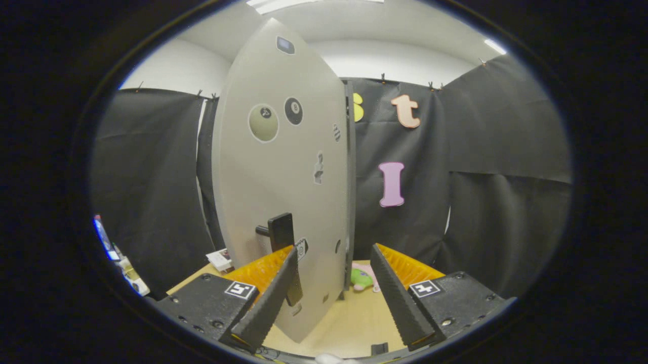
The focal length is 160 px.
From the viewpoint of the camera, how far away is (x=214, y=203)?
92.3cm

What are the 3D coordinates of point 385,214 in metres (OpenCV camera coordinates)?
(0.359, 0.221, 0.985)

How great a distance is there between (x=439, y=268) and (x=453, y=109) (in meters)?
1.276

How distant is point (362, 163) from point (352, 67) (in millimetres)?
875

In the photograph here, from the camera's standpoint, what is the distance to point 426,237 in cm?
92.6

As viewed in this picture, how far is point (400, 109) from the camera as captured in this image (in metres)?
0.890

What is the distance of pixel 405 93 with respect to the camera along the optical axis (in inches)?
33.86

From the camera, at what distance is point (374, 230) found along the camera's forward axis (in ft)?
3.305

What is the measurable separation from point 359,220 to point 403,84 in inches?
45.04

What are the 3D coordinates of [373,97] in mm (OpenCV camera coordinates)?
(303, -670, 918)

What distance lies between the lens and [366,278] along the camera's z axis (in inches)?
24.40

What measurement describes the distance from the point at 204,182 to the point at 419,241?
1598mm

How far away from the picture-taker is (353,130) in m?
0.427

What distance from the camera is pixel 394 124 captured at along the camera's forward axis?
3.010 feet

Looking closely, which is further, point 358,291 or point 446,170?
point 446,170

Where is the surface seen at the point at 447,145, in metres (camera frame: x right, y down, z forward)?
(0.790, -0.295, 0.838)

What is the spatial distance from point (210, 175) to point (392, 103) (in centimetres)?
136.2

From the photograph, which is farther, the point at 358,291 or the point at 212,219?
the point at 212,219

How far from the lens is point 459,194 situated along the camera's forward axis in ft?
2.518

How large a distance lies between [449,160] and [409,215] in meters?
0.501

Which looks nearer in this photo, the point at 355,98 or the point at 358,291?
the point at 358,291
